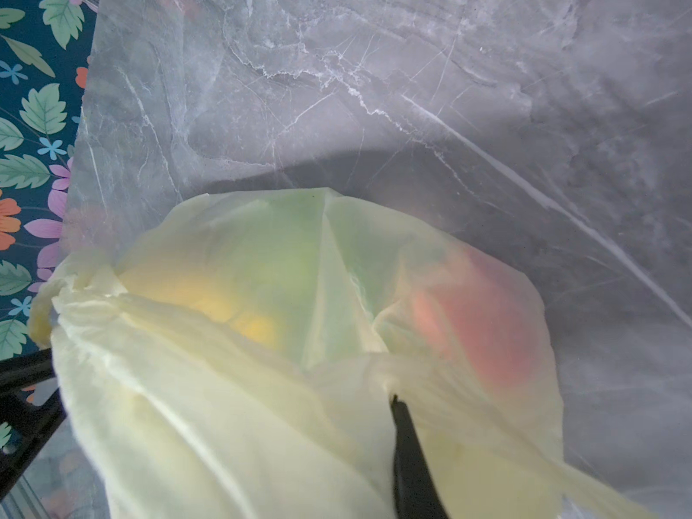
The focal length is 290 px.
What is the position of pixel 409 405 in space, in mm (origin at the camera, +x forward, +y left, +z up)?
(104, -24, -49)

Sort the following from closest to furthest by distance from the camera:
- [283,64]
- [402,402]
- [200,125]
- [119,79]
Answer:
[402,402], [283,64], [200,125], [119,79]

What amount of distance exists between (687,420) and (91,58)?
761mm

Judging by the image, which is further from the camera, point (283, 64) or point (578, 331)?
point (283, 64)

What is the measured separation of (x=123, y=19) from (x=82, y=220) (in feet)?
0.90

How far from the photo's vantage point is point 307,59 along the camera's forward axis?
0.835 feet

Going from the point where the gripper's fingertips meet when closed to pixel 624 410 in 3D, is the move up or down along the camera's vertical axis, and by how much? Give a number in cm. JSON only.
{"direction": "down", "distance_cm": 2.2}

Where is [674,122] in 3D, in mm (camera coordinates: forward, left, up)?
(118, -160, 63)

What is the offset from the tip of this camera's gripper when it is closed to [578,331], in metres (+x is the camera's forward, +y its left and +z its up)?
(0.043, -0.109, 0.012)

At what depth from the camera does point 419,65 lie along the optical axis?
0.640 ft

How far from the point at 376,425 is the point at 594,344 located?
130 mm

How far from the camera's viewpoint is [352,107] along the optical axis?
0.739 feet

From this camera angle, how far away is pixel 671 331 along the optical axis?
117 mm

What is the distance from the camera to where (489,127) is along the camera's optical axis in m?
0.17

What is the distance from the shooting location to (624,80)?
130mm

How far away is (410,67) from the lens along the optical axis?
0.654 ft

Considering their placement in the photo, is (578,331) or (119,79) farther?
(119,79)

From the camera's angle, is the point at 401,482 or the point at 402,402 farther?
the point at 402,402

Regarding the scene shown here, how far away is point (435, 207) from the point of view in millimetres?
183

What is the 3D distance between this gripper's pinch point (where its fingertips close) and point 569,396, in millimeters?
114

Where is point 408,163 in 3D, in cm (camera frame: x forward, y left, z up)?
(19.6, -4.5, 6.2)

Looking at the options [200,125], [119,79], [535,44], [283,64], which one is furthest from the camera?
[119,79]

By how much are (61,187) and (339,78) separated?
0.60 m

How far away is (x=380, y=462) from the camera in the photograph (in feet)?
0.22

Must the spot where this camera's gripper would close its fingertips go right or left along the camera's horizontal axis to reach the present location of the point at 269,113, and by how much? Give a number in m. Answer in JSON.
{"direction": "left", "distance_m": 0.081}

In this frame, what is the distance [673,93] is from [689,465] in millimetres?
165

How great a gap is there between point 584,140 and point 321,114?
186mm
